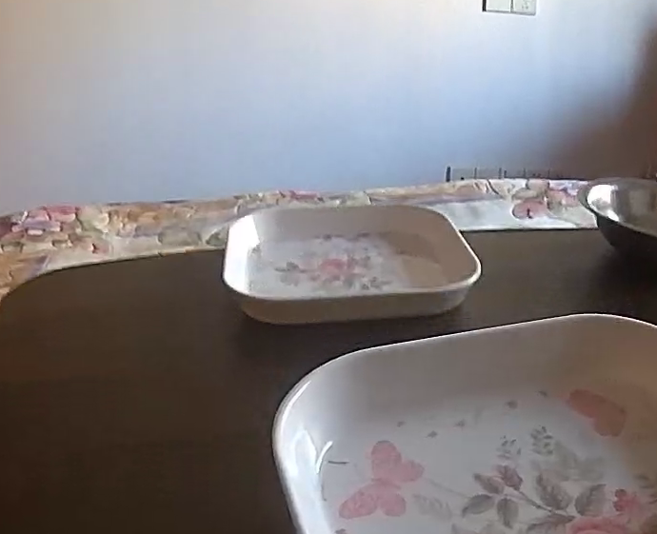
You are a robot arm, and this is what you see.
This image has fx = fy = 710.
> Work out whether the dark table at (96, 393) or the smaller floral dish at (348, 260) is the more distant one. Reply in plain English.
The more distant is the smaller floral dish.
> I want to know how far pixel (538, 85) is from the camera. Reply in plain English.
About 2.130 metres from the camera.
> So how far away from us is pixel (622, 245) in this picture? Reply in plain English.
Pixel (622, 245) sits about 0.448 metres away.
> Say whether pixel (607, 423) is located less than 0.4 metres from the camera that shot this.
Yes.
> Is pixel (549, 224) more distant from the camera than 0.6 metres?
Yes.
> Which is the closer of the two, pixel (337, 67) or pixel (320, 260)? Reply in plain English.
Pixel (320, 260) is the nearer one.
